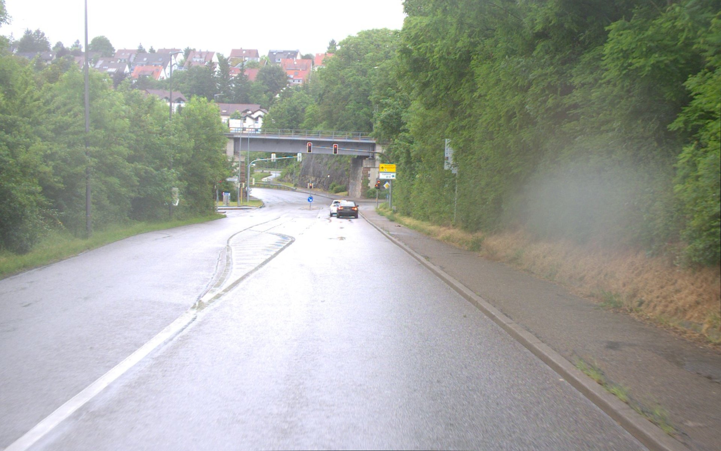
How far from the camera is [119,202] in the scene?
2186 inches

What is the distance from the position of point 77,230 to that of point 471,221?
15.6 meters

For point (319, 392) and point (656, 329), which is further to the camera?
point (656, 329)

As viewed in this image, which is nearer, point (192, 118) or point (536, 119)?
point (536, 119)

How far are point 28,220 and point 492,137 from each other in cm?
1382

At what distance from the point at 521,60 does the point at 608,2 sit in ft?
15.2

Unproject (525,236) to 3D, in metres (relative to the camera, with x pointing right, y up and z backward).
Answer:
(4.59, -0.42, -35.19)

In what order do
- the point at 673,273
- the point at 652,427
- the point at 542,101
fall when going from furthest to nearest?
the point at 542,101 > the point at 673,273 > the point at 652,427

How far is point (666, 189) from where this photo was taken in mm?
19939

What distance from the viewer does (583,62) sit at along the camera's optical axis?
3009 centimetres

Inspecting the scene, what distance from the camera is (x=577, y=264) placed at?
81.5ft

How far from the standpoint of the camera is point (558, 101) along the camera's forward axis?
1215 inches

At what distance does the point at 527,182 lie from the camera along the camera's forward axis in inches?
1443

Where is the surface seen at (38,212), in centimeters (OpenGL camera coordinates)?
(-858, 23, -3458)

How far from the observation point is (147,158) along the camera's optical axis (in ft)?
227

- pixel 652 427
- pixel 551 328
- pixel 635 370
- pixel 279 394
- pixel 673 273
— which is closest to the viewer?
pixel 652 427

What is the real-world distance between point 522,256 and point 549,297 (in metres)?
12.8

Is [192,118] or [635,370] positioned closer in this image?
[635,370]

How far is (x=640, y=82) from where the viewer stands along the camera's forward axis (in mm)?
22432

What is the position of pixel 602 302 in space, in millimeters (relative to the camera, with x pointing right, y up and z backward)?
(3695, -1223, -19439)

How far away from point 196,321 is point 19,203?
19505 millimetres

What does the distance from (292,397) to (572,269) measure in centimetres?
1552

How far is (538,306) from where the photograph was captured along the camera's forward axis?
58.4 ft
